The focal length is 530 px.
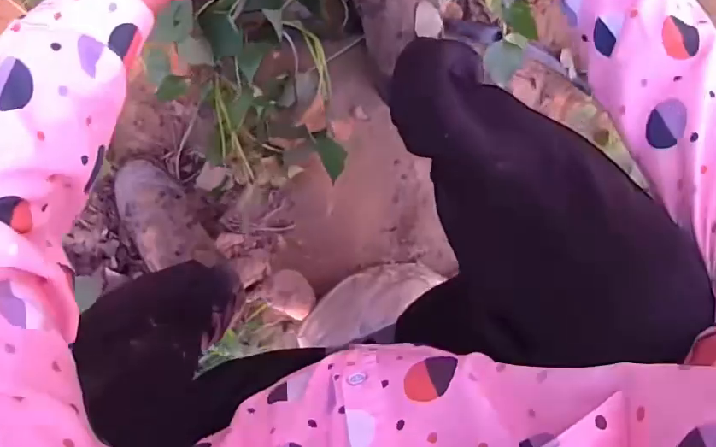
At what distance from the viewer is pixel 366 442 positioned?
24.6 cm

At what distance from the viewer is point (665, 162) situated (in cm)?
26.6

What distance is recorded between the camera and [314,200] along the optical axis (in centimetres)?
72.7

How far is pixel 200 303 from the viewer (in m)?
0.539

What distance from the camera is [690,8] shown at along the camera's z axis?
0.300 meters

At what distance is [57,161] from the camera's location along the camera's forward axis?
0.237 m
